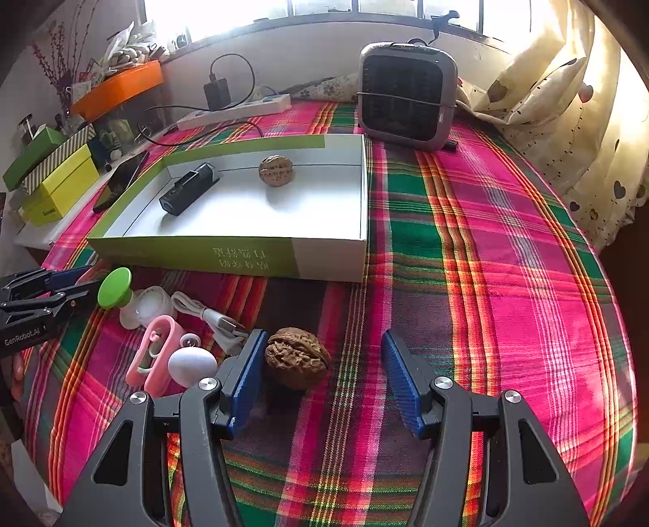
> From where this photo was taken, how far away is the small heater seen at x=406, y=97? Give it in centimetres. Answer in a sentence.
The camera is separated from the small heater seen at x=406, y=97 by 21.4 cm.
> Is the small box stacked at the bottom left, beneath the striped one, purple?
No, it is yellow.
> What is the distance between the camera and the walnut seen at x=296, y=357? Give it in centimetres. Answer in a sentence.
In camera coordinates, the walnut seen at x=296, y=357 has a depth of 10.2 cm.
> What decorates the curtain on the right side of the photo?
The curtain is decorated with scattered heart shapes.
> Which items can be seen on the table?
Walnuts, a shallow box, a white cable, a pink-handled item, a black device and a grey appliance.
